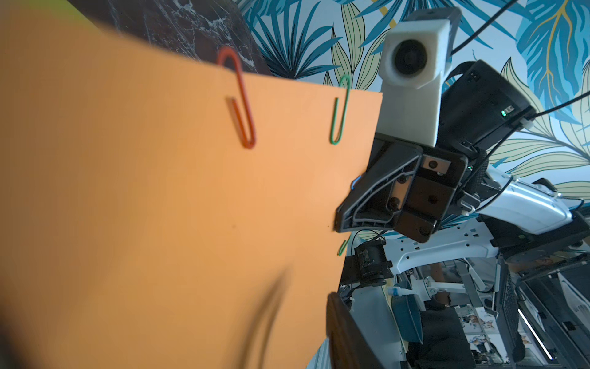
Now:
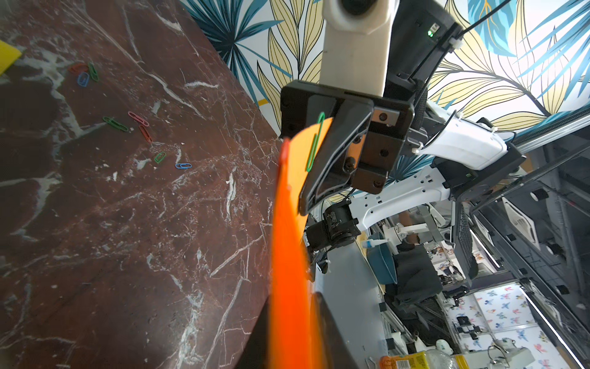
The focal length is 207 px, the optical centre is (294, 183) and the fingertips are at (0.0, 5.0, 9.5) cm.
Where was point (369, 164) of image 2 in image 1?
[415, 209]
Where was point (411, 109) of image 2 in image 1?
[463, 160]
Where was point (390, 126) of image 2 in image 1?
[441, 175]
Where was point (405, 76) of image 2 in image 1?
[468, 144]
